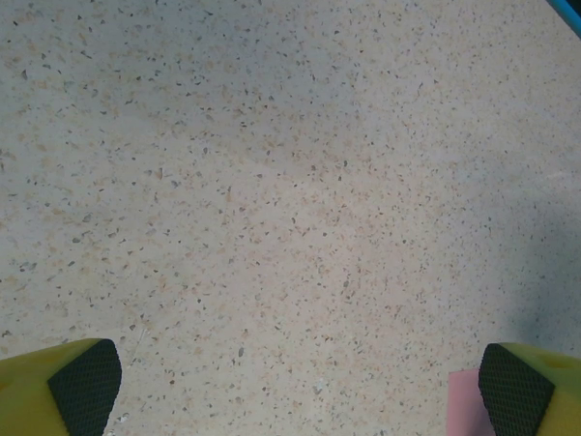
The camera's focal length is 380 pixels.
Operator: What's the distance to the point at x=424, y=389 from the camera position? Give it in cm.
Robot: 30 cm.
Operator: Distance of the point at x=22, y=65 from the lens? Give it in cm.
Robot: 17 cm.
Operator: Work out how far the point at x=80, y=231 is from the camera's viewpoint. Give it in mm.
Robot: 185 mm.
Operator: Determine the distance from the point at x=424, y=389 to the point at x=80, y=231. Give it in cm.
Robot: 27 cm.
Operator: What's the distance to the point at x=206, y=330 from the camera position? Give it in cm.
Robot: 21 cm.
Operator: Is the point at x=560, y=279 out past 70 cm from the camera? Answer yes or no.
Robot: No.
